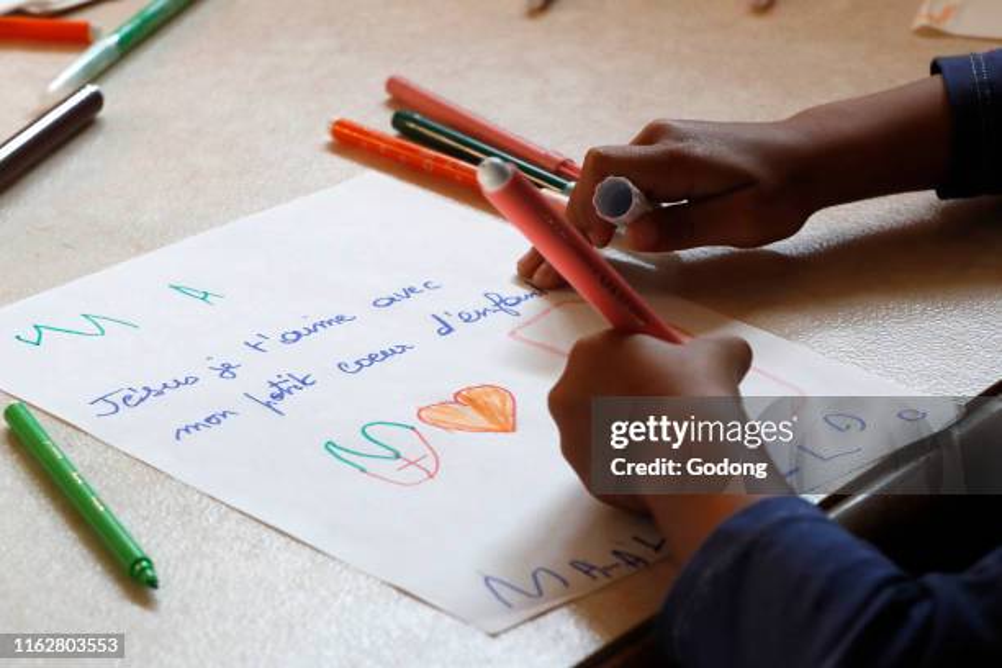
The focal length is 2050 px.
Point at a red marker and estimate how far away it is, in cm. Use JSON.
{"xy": [570, 252], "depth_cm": 90.5}
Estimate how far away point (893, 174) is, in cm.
114.7
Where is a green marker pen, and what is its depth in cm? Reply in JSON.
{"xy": [470, 148], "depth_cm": 121.2}
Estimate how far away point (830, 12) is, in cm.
141.1
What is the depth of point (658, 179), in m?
1.087
